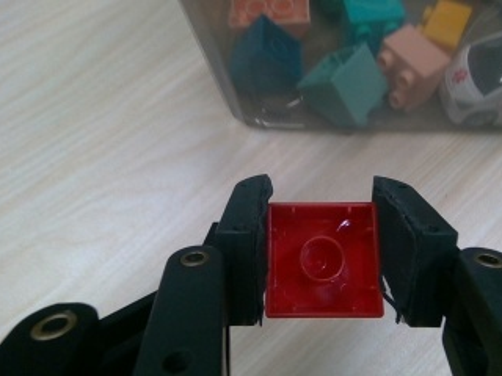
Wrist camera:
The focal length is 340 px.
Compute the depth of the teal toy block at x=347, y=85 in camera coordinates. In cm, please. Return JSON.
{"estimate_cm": 16.0}

